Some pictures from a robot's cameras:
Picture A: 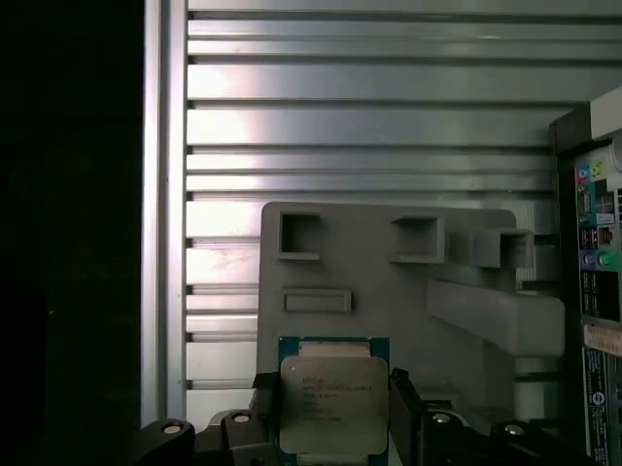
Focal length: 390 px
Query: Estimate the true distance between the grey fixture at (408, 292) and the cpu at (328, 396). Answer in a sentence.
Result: distance from the grey fixture at (408, 292) to the cpu at (328, 396) is roughly 19.2 cm
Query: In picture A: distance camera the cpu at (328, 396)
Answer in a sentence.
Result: The distance between the lens and the cpu at (328, 396) is 14.8 cm.
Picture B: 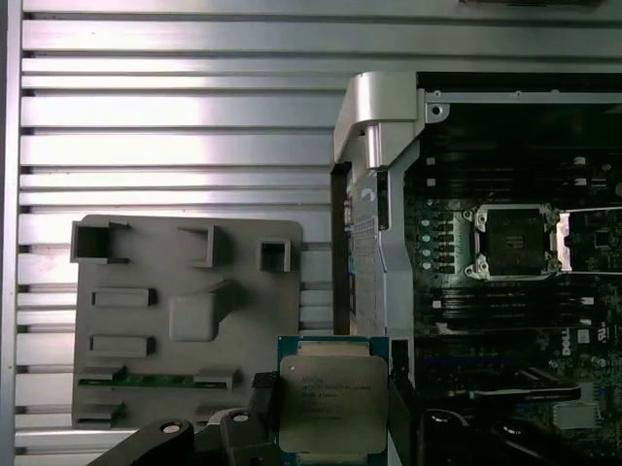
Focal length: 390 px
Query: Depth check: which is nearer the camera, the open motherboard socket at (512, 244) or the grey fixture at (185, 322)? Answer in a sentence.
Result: Between the grey fixture at (185, 322) and the open motherboard socket at (512, 244), the nearer to the camera turns out to be the grey fixture.
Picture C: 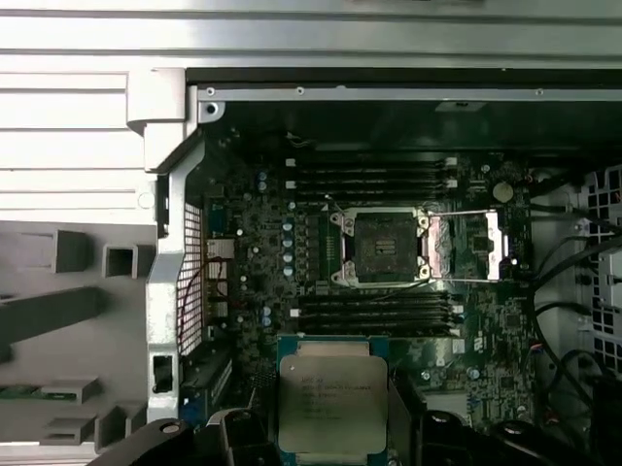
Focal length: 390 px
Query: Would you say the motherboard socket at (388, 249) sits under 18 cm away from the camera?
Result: nope
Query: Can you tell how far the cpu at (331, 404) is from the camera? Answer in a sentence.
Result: The z-distance from the camera to the cpu at (331, 404) is 15.0 cm.
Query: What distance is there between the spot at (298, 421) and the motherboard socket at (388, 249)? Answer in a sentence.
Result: Measured in 3D, the distance from the spot at (298, 421) to the motherboard socket at (388, 249) is 23.4 cm.
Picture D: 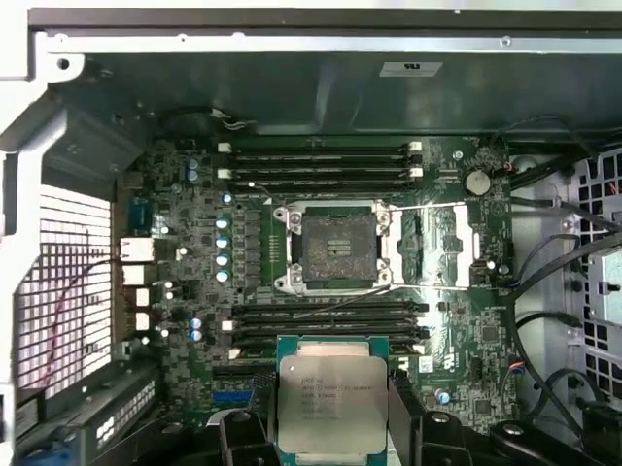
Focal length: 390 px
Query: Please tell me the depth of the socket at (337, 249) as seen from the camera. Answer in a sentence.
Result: The socket at (337, 249) has a depth from the camera of 30.7 cm.
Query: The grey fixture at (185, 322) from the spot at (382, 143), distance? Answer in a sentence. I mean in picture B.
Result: In the real scene, the grey fixture at (185, 322) and the spot at (382, 143) are separated by 16.3 cm, point to point.
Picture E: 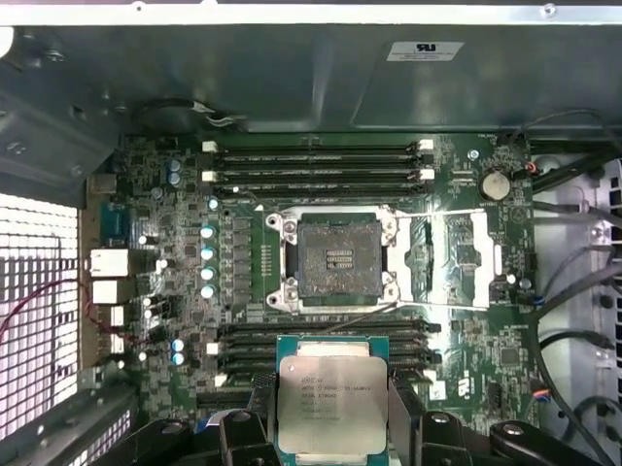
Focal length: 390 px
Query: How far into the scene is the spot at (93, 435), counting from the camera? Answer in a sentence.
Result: Looking through the camera, the spot at (93, 435) is about 20.9 cm away.
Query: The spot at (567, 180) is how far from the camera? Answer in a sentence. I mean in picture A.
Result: From the lens, the spot at (567, 180) is about 31.9 cm away.
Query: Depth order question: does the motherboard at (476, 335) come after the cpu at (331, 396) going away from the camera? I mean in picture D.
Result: yep
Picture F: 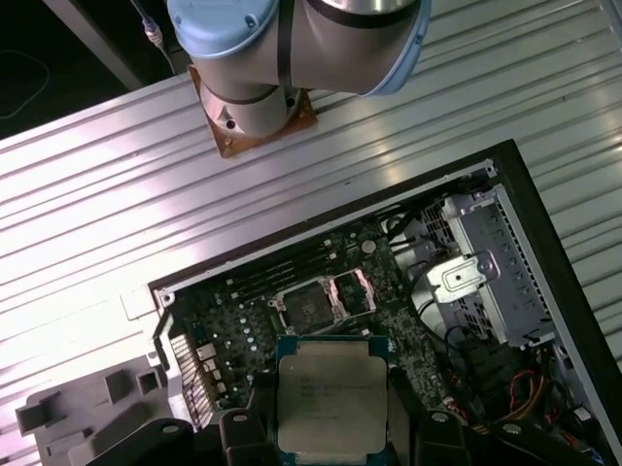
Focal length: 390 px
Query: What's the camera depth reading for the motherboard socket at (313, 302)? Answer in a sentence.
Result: The distance from the camera to the motherboard socket at (313, 302) comes out to 55.0 cm.
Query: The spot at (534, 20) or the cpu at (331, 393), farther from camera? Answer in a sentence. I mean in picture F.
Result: Of the two, the spot at (534, 20) and the cpu at (331, 393), the farther is the spot at (534, 20).
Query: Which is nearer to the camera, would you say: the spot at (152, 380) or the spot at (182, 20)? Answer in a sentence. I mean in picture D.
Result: Of the spot at (152, 380) and the spot at (182, 20), the lower depth value goes to the spot at (182, 20).
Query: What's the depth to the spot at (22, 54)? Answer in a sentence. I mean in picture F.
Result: From where the picture was taken, the spot at (22, 54) is about 150.4 cm away.
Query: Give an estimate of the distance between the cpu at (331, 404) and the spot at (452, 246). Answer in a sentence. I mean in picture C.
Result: The Euclidean distance from the cpu at (331, 404) to the spot at (452, 246) measures 25.7 cm.
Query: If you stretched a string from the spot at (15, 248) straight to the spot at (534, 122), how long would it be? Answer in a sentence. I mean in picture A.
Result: The actual distance between the spot at (15, 248) and the spot at (534, 122) is close to 132.4 cm.
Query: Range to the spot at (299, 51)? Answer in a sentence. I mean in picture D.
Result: The distance from the camera to the spot at (299, 51) is 16.2 cm.
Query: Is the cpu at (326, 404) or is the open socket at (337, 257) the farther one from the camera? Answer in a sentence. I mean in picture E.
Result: Between the cpu at (326, 404) and the open socket at (337, 257), the one lying at greater depth is the open socket.
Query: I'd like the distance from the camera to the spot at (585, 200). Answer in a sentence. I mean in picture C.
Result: Measured from the camera, the spot at (585, 200) is 38.1 cm away.
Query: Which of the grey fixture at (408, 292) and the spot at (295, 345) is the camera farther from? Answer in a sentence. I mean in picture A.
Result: For the grey fixture at (408, 292) versus the spot at (295, 345), the deeper object is the grey fixture at (408, 292).
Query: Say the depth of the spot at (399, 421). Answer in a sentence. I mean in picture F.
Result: Seen from the camera, the spot at (399, 421) lies at a depth of 12.8 cm.
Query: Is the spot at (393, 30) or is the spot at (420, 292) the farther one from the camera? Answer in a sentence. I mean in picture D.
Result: Seen from the camera, of the spot at (393, 30) and the spot at (420, 292) the further one is the spot at (420, 292).
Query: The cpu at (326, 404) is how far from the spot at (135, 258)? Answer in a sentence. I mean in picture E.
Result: Going straight from the spot at (135, 258) to the cpu at (326, 404) covers 16.7 cm.
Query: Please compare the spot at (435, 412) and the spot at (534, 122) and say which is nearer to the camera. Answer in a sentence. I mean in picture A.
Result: Between the spot at (435, 412) and the spot at (534, 122), the lens is nearest to the spot at (435, 412).
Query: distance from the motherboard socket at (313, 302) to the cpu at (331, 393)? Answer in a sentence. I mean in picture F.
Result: The distance of the motherboard socket at (313, 302) from the cpu at (331, 393) is about 40.1 cm.
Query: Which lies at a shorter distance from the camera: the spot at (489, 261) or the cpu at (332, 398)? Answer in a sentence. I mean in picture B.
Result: Of the spot at (489, 261) and the cpu at (332, 398), the shallower in depth is the cpu at (332, 398).
